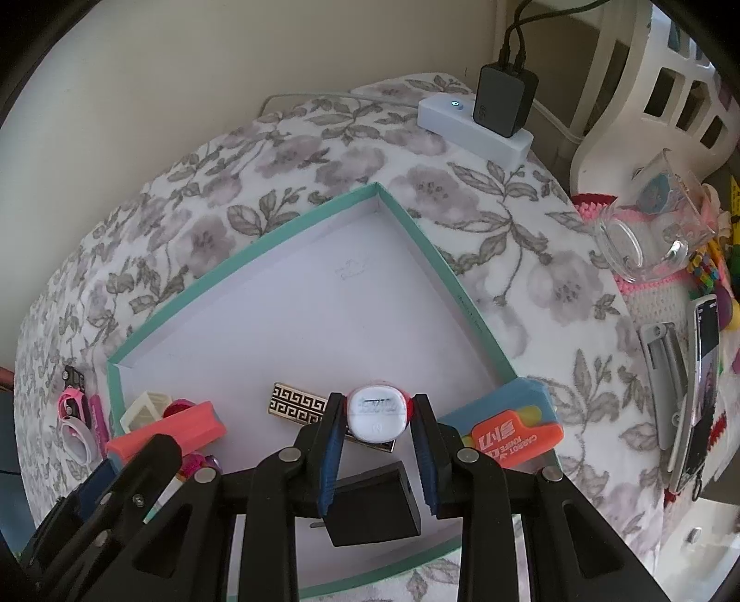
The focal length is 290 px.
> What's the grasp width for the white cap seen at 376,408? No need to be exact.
20 millimetres.
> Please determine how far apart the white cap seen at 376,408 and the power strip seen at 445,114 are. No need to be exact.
268 millimetres.
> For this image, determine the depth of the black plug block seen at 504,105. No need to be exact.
163 millimetres.
